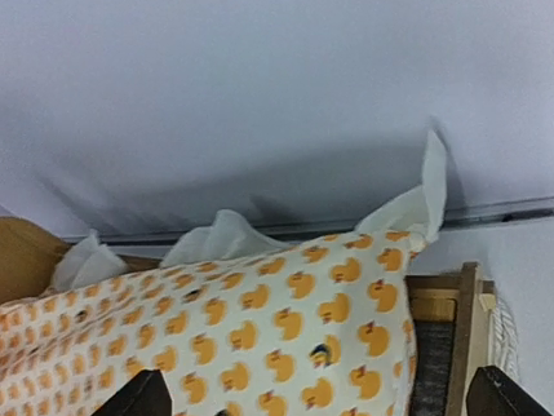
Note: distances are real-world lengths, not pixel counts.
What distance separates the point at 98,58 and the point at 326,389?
28.4 cm

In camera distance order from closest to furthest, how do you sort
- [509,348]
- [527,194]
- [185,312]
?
1. [185,312]
2. [509,348]
3. [527,194]

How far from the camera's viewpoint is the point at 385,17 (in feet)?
0.78

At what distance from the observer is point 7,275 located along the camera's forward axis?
1.495 ft

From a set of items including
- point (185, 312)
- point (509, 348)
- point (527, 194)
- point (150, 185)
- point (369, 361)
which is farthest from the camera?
point (150, 185)

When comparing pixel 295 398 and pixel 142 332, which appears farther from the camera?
pixel 142 332

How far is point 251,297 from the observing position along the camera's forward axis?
236mm

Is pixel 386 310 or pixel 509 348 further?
pixel 509 348

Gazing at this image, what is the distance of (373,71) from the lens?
276 millimetres

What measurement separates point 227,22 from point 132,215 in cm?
37.6

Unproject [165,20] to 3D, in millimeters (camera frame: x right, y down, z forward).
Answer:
(-76, -122, 270)

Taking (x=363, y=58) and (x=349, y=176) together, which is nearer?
(x=363, y=58)

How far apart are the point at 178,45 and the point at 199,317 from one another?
18.0 centimetres

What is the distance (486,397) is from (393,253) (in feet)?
0.47

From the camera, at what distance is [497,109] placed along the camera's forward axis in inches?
10.98

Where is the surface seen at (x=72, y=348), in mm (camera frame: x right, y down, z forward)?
(-144, 99, 281)

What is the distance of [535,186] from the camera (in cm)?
34.7

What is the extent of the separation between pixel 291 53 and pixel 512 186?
0.753 ft

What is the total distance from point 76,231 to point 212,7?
56.3 centimetres

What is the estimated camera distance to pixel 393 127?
32.2 cm

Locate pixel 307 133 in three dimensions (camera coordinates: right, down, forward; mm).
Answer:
(25, -59, 350)

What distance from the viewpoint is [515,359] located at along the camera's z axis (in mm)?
296

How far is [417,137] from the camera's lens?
0.33 m
